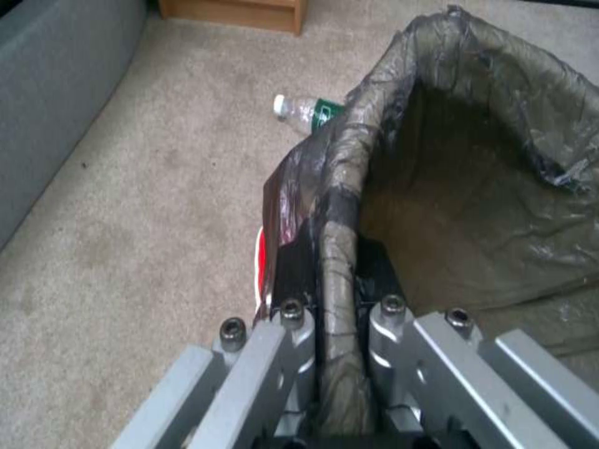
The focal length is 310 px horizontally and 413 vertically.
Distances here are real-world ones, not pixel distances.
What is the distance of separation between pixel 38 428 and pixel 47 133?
13.84 inches

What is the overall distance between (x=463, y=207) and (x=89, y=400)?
0.464m

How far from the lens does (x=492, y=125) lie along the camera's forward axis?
16.9 centimetres

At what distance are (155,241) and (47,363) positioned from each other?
0.606ft

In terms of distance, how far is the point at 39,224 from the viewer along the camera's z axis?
513 mm

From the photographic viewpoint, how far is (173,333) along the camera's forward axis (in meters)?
0.439

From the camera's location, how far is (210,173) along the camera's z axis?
1.884ft

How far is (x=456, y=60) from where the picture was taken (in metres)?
0.153

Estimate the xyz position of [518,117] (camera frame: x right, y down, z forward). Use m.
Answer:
(0.117, -0.044, 0.165)

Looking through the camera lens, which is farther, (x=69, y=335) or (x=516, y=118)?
(x=69, y=335)

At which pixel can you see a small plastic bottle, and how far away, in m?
(306, 111), 0.623 m

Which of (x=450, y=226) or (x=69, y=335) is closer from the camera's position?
(x=450, y=226)

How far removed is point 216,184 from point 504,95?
1.575 ft

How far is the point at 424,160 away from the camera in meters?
0.188

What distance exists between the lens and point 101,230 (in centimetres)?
51.1

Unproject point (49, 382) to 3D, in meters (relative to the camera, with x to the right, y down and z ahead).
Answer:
(-0.333, 0.155, 0.404)

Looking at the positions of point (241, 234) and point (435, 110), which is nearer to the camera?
point (435, 110)

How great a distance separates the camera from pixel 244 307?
0.462m
